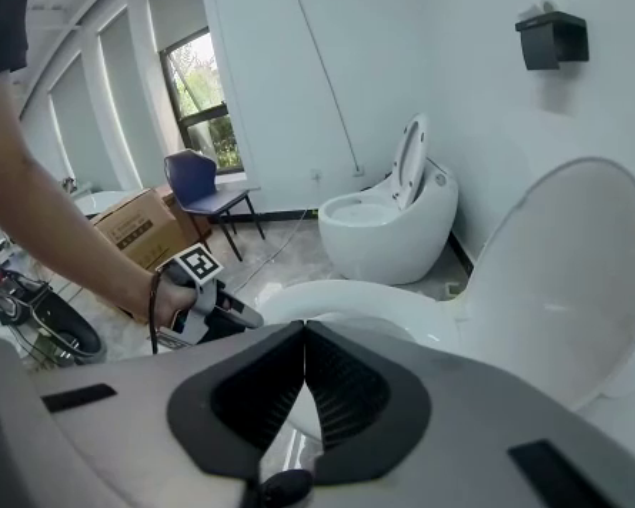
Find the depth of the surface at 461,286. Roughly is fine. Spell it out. One hundred four centimetres.
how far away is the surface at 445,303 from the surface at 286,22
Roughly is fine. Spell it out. One hundred eighty-eight centimetres.
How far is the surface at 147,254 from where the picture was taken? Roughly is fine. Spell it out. One hundred nine centimetres.
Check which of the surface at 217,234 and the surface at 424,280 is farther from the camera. The surface at 217,234.
